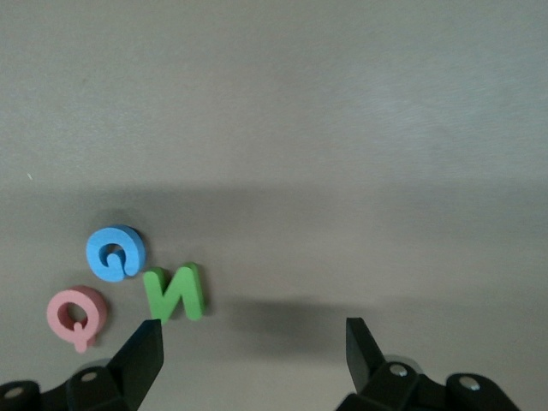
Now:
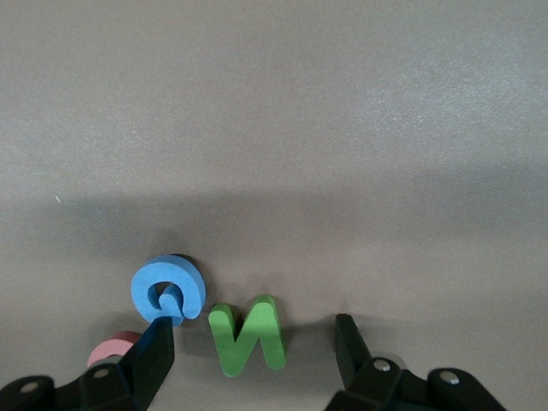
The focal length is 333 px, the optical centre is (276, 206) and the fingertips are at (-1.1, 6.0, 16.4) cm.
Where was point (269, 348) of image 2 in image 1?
[189, 303]
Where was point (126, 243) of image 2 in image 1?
[84, 213]
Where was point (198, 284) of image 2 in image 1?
[138, 248]
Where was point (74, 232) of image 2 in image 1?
[41, 203]
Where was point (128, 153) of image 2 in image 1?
[87, 143]
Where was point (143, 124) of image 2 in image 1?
[100, 121]
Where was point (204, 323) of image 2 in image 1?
[140, 280]
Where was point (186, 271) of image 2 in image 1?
[130, 237]
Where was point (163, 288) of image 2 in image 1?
[111, 249]
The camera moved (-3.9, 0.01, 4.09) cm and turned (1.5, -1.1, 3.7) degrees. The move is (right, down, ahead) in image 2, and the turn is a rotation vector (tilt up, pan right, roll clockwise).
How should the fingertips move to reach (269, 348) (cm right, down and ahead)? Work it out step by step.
Same point in image 1: (189, 303)
Lens distortion: small
With the camera's turn undone = (189, 303) rotated by (-1.5, 1.1, -3.7) degrees = (202, 317)
Disparity in x = 202 - 269 = -67 px
Pixels from centre = 202 - 276 = -74 px
Depth = (focal length × move right - pixels from centre × move ahead) / disparity = (333 × (-3.9) - (-74) × 4.09) / (-67) = (-1298.7 - (-302.66)) / (-67) = -996.04 / (-67) = 14.9 cm
Right of the camera = (x - centre x) × depth / focal length = (269 - 276) × 14.9 / 333 = -0.3 cm
Down from the camera = (y - centre y) × depth / focal length = (348 - 206) × 14.9 / 333 = 6.4 cm
From the fingertips = (right, down, depth) - fingertips = (-0.3, 6.4, 14.9) - (-1.1, 6.0, 16.4) = (0.8, 0.4, -1.5) cm
Between the fingers? yes
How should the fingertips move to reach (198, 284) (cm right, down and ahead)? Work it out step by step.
Same point in image 1: (138, 248)
Lens distortion: small
With the camera's turn undone = (138, 248) rotated by (-1.5, 1.1, -3.7) degrees = (148, 265)
Disparity in x = 148 - 198 = -50 px
Pixels from centre = 148 - 276 = -128 px
Depth = (focal length × move right - pixels from centre × move ahead) / disparity = (333 × (-3.9) - (-128) × 4.09) / (-50) = (-1298.7 - (-523.52)) / (-50) = -775.18 / (-50) = 15.5 cm
Right of the camera = (x - centre x) × depth / focal length = (198 - 276) × 15.5 / 333 = -3.6 cm
Down from the camera = (y - centre y) × depth / focal length = (284 - 206) × 15.5 / 333 = 3.6 cm
From the fingertips = (right, down, depth) - fingertips = (-3.6, 3.6, 15.5) - (-1.1, 6.0, 16.4) = (-2.5, -2.4, -0.9) cm
Between the fingers? no
